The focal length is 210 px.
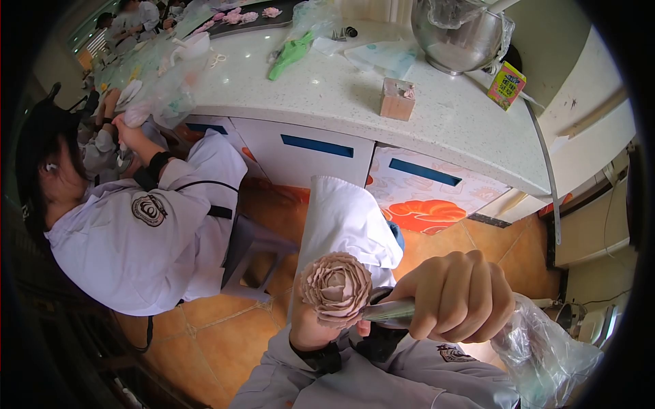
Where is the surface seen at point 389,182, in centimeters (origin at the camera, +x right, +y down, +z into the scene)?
(21.5, -5.4, 65.9)

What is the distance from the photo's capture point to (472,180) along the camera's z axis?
485mm

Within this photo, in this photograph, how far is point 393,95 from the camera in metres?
0.278

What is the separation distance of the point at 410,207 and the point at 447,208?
5.83 inches

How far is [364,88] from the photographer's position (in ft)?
1.161

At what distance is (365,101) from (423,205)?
21.31 inches

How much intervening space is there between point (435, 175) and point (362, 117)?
13.27 inches

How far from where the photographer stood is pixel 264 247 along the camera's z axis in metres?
0.780

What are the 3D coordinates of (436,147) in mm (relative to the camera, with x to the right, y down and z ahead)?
(191, -87, 312)

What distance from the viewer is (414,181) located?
598mm

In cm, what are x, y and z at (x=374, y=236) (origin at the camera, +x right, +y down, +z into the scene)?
(12.2, 8.9, 48.9)

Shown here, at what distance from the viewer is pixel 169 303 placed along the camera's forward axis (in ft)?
1.163

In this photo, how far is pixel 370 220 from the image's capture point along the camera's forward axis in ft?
1.505

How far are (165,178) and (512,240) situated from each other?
1719 mm

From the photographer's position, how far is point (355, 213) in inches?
16.11

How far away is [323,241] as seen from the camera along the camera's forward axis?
395 millimetres
